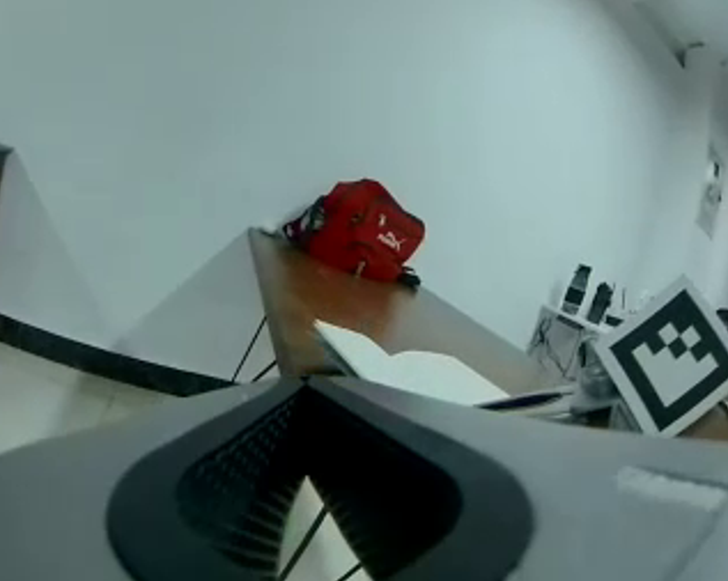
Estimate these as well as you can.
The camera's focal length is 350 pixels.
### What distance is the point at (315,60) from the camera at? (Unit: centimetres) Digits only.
97.6

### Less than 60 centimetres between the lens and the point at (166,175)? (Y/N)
N

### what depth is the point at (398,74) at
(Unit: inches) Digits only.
43.3

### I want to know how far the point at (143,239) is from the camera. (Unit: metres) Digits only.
0.972

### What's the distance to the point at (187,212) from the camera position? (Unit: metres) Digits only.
0.996

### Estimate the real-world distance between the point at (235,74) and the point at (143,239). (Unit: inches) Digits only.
24.6

